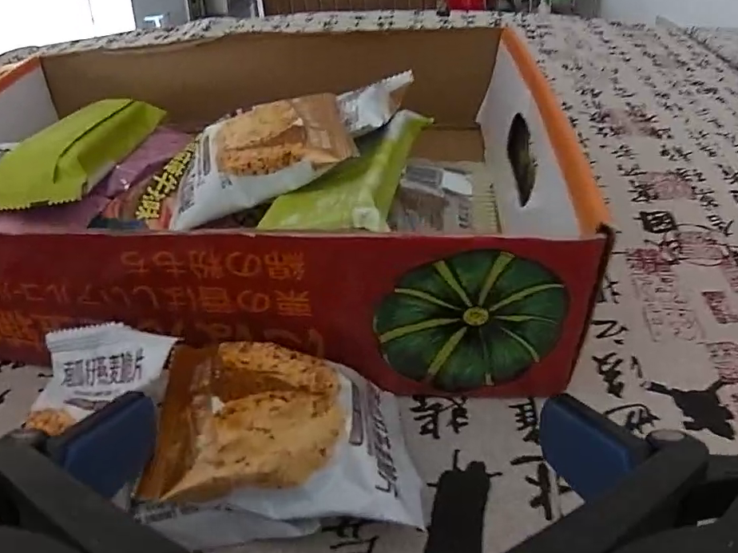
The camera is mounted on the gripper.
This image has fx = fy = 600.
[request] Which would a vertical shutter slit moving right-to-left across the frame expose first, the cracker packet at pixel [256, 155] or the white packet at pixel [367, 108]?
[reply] The white packet
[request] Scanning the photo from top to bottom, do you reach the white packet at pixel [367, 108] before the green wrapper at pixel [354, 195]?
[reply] Yes
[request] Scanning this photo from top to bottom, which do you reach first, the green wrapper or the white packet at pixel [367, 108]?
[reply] The white packet
